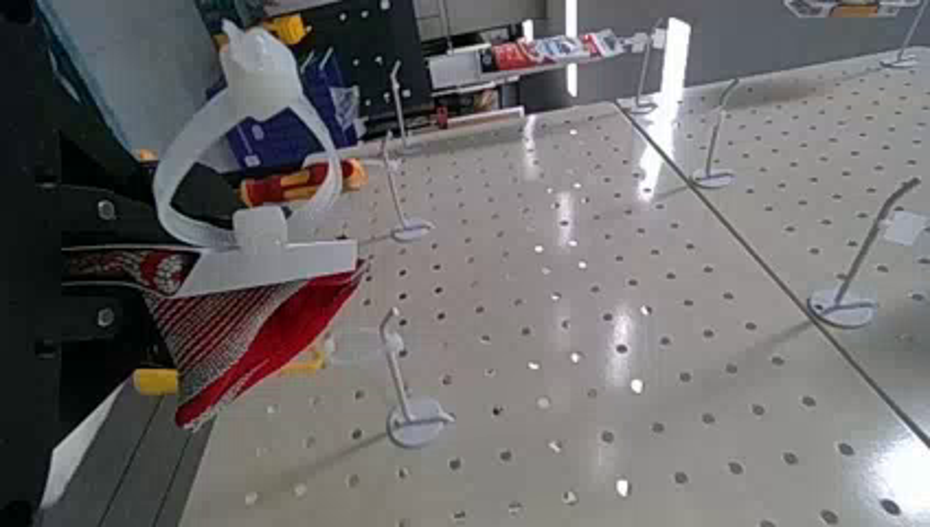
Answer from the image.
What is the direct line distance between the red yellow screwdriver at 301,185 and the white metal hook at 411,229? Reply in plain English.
From the red yellow screwdriver at 301,185 to the white metal hook at 411,229 it is 10.4 centimeters.
